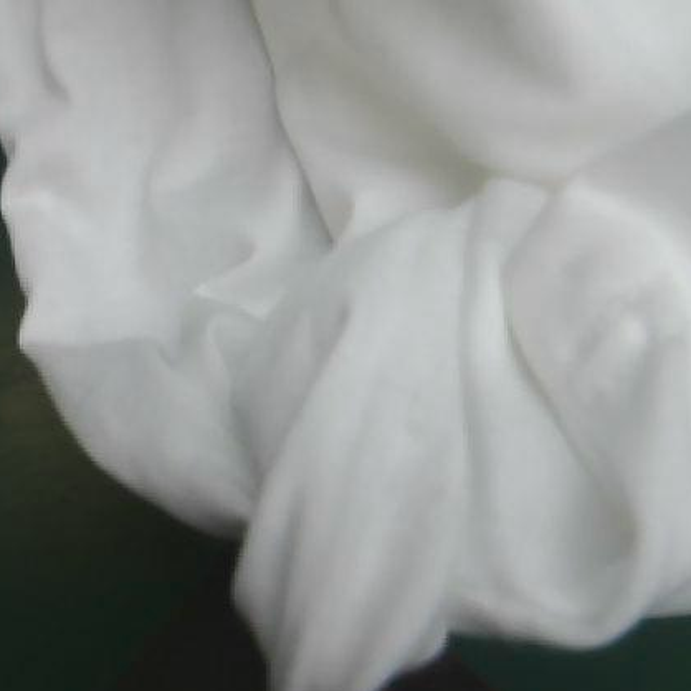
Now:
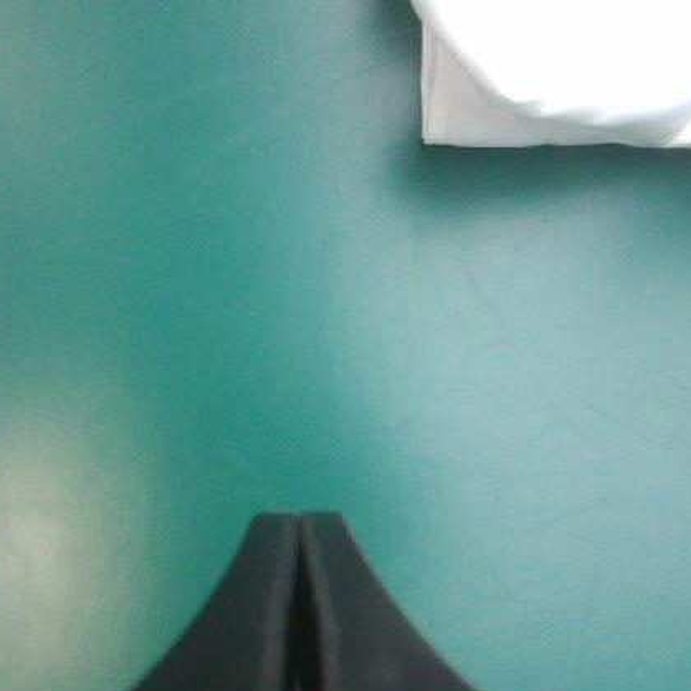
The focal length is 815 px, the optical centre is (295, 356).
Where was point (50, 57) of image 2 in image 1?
out of view
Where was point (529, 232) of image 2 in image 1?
out of view
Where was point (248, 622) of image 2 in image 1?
on the gripper
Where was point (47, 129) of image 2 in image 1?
out of view
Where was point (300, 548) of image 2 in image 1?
on the gripper
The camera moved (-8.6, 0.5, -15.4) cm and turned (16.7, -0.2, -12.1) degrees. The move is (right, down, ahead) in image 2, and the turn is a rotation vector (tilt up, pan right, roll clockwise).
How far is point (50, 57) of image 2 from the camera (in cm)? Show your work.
Match in image 1: out of view, so can't triangulate
Estimated depth ≈ 35.3 cm
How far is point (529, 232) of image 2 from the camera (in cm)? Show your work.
Match in image 1: out of view, so can't triangulate
Estimated depth ≈ 32.9 cm
